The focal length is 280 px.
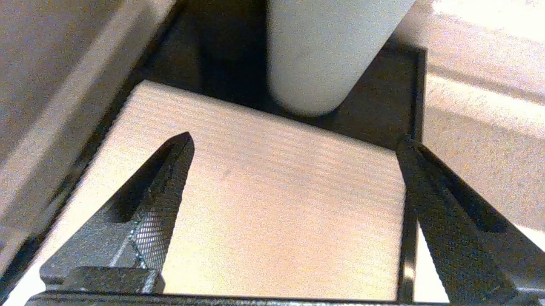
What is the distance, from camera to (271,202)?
17.0 cm

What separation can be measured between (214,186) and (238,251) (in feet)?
0.136

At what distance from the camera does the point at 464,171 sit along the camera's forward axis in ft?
0.899

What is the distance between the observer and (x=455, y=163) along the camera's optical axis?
27.6 centimetres

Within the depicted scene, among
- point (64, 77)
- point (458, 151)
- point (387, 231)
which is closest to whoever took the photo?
point (387, 231)

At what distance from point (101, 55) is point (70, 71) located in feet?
0.098

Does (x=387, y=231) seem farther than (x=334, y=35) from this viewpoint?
Yes

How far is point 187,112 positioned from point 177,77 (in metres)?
0.033

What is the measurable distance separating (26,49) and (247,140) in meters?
0.157

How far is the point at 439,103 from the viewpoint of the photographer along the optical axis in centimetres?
29.1

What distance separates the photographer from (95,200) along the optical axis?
161 mm

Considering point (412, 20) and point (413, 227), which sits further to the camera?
point (412, 20)

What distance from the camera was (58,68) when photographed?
8.06 inches

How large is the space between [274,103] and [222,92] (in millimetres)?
38

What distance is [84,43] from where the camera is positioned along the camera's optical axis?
0.219 meters

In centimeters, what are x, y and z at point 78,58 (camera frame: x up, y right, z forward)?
(7.8, -15.4, 21.8)

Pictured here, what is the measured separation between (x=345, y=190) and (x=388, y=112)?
7.5 centimetres

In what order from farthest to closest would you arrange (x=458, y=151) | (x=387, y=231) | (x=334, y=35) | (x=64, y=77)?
(x=458, y=151) → (x=64, y=77) → (x=387, y=231) → (x=334, y=35)

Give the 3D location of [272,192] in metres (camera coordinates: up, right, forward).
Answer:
(-0.022, -0.001, 0.173)

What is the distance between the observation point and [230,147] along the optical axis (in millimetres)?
182

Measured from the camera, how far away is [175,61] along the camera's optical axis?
20.7 centimetres

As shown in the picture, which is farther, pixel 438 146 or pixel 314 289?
pixel 438 146

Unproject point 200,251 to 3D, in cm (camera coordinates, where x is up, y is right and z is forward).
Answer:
(-5.4, -4.2, 15.7)
